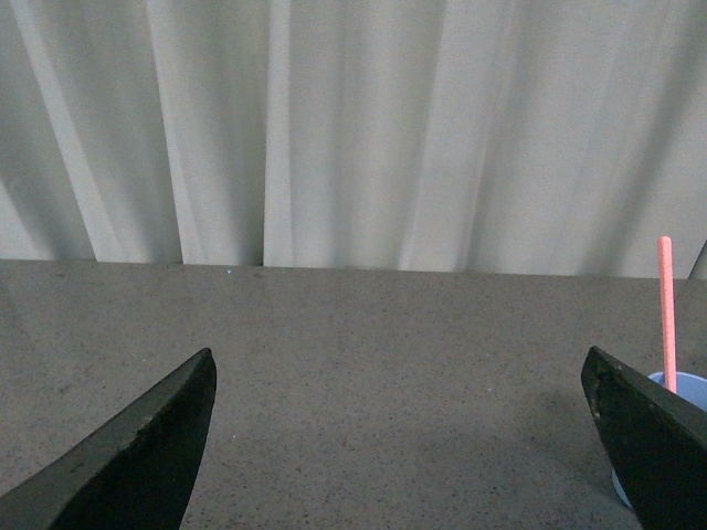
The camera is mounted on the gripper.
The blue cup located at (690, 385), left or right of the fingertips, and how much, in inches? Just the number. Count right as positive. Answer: 10.1
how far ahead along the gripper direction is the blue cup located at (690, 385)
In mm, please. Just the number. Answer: 175
